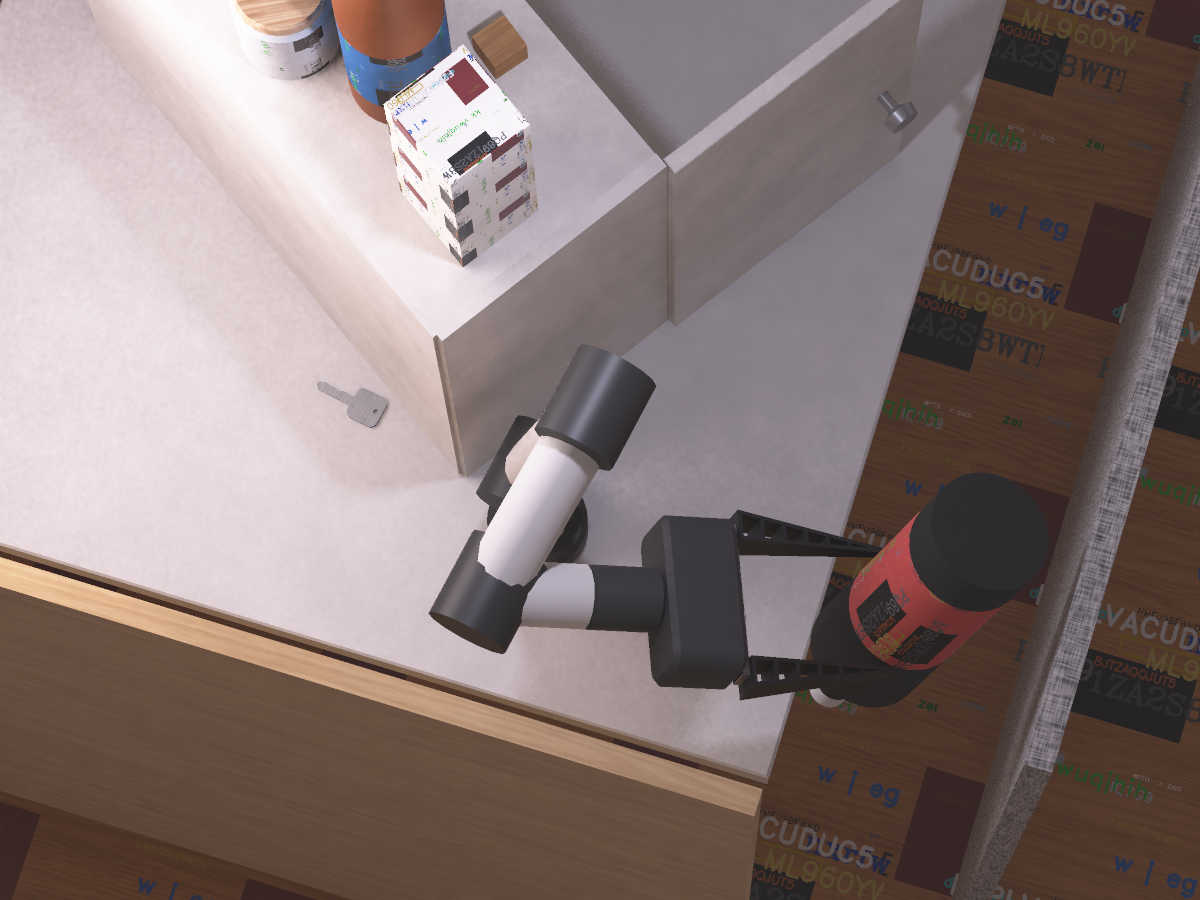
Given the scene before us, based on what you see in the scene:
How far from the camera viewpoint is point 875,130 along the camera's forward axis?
360.9 centimetres

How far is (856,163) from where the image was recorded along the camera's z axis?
3659 mm

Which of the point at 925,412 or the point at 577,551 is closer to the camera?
the point at 577,551

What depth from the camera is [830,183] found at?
3.656 meters

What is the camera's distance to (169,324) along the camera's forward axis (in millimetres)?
3711

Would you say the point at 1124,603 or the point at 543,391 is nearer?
the point at 543,391

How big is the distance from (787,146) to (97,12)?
0.590 m

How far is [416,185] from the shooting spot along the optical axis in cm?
321.2

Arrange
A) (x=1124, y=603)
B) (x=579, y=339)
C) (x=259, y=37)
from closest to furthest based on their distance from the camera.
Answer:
(x=259, y=37)
(x=579, y=339)
(x=1124, y=603)

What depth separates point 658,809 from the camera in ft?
10.857

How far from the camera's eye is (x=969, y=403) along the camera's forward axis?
4.515 meters

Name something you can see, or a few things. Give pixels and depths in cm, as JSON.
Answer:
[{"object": "bottle", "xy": [931, 587], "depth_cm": 319.5}, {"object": "block", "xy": [500, 47], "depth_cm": 328.9}]

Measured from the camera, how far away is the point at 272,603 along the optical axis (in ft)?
11.995

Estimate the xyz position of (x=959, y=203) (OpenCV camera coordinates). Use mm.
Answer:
(355, -243, 4563)

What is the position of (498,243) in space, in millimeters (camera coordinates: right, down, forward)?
(-72, -147, 3284)

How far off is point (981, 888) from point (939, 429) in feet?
2.785

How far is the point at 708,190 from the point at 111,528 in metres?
0.596

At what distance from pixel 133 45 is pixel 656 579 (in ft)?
2.236
